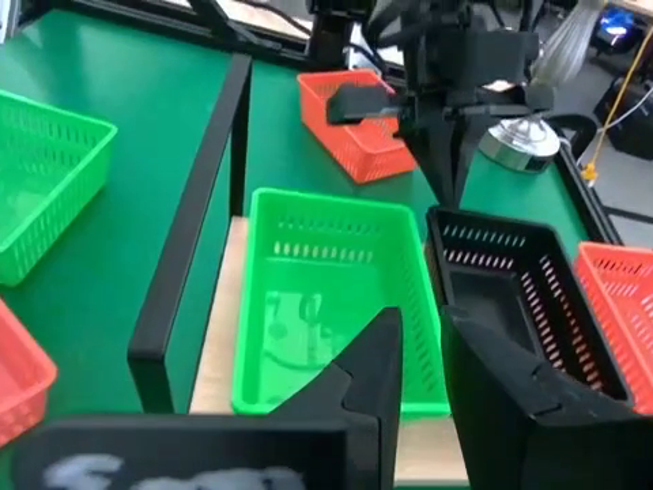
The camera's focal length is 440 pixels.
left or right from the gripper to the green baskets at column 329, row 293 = left
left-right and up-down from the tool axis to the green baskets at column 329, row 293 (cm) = left by 4.5 and down by 8.7
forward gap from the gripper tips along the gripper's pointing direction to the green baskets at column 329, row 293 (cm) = 19.5
